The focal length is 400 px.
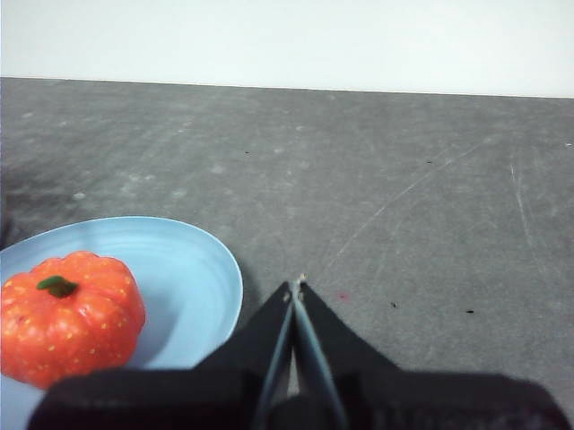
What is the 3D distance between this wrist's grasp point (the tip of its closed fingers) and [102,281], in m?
0.145

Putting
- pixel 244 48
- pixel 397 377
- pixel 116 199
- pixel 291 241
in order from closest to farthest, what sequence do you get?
pixel 397 377 < pixel 291 241 < pixel 116 199 < pixel 244 48

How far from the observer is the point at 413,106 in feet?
2.153

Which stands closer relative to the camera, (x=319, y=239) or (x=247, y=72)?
(x=319, y=239)

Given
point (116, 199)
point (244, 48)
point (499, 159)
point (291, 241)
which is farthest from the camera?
point (244, 48)

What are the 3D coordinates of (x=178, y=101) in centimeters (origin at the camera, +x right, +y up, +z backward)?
(-19.3, 18.8, -67.9)

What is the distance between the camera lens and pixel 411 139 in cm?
54.3

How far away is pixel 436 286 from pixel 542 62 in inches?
21.46

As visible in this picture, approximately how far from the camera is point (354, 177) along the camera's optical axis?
1.485 ft

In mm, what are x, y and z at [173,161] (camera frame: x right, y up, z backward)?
(-145, 63, -485)

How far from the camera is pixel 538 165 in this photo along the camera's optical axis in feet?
1.554

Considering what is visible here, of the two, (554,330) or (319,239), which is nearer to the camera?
(554,330)

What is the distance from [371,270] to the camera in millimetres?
323

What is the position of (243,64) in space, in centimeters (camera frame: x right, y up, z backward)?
(-9.2, 27.1, -73.7)

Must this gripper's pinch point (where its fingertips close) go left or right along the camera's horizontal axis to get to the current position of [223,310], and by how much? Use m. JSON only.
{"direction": "left", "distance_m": 0.048}

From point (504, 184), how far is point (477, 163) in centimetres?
5.2

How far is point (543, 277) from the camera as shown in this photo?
0.315 m

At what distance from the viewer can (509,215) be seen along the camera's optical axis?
386 millimetres

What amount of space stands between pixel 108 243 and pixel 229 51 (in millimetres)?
507

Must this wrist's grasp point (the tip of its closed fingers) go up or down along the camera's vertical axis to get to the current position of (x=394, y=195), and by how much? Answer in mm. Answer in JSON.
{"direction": "up", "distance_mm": 45}

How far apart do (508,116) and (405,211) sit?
0.342 m

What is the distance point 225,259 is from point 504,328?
0.200 m

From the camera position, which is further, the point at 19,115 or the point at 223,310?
the point at 19,115

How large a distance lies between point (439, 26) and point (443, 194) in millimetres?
373

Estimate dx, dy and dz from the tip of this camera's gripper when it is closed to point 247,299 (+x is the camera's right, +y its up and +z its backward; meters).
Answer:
(-0.034, -0.038, -0.164)

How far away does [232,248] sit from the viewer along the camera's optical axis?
0.347 m

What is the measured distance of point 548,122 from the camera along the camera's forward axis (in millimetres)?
591
